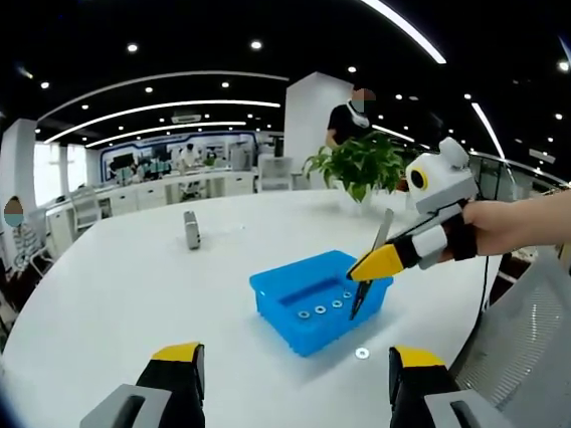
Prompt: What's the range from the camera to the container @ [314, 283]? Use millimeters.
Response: 322

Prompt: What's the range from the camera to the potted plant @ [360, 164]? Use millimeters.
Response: 658

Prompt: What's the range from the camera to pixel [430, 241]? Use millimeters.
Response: 154

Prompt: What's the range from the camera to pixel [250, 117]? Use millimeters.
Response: 4852

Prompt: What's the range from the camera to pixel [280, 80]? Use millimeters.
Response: 3462

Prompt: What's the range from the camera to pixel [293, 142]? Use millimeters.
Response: 3407

